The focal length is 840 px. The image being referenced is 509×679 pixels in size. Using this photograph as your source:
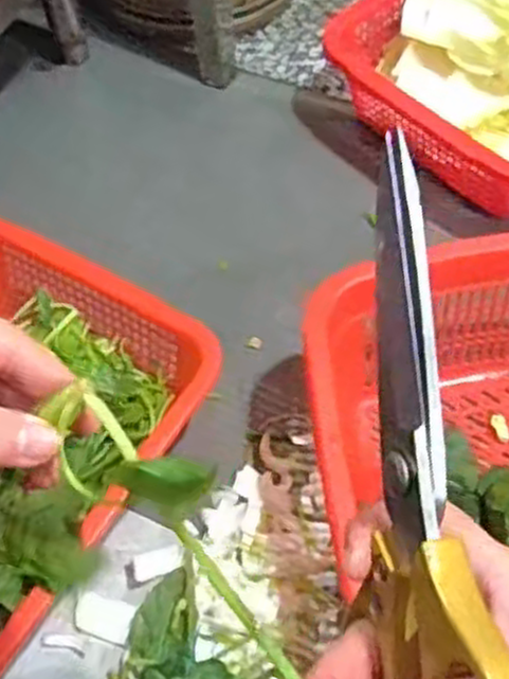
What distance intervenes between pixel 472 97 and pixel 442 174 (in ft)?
0.35

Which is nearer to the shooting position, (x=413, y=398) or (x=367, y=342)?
(x=413, y=398)

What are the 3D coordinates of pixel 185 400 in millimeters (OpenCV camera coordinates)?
(-60, 54, 739)

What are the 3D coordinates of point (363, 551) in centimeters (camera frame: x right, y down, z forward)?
(3.2, 6.2, 24.5)

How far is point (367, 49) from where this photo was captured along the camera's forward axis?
101.9cm

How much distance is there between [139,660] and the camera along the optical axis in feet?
2.34

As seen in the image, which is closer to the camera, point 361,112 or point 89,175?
point 361,112

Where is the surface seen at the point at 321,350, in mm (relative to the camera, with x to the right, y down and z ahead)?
(56, 9, 702)

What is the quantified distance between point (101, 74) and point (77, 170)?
13.2 cm

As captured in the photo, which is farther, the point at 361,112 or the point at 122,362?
the point at 361,112

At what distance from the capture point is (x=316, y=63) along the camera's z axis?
110.7cm

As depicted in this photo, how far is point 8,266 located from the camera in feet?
2.79

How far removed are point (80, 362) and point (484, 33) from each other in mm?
571

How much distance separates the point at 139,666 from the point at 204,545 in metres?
0.12

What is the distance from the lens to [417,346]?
9.08 inches

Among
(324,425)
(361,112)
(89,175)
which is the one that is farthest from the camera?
(89,175)

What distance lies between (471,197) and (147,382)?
41.7cm

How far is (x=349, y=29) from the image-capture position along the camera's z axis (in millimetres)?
984

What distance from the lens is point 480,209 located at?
0.97 metres

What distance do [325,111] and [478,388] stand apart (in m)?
0.44

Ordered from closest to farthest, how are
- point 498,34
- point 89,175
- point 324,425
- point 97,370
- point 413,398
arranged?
point 413,398
point 324,425
point 97,370
point 498,34
point 89,175

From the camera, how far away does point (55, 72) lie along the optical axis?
1145 mm

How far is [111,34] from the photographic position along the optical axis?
43.22 inches
